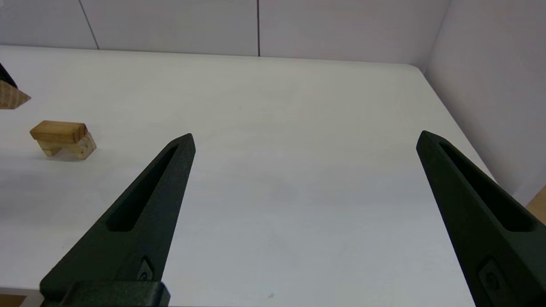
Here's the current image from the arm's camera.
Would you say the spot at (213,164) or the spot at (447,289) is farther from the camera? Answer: Comparing the spot at (213,164) with the spot at (447,289), the object at greater depth is the spot at (213,164).
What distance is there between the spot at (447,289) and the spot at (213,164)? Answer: In the real scene, the spot at (447,289) and the spot at (213,164) are separated by 30.0 cm, point to point.
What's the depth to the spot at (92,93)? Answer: The camera is separated from the spot at (92,93) by 54.9 cm.
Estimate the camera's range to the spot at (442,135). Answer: The depth at the spot at (442,135) is 45.5 cm.
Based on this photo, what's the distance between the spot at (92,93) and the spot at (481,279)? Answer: Measured in 3D, the distance from the spot at (92,93) to the spot at (481,279) is 63.4 cm.
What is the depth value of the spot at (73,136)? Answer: The depth at the spot at (73,136) is 37.4 cm.
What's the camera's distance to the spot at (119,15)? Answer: The depth of the spot at (119,15) is 62.5 cm.
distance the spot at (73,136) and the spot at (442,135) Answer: Measured in 3D, the distance from the spot at (73,136) to the spot at (442,135) is 53.5 cm.
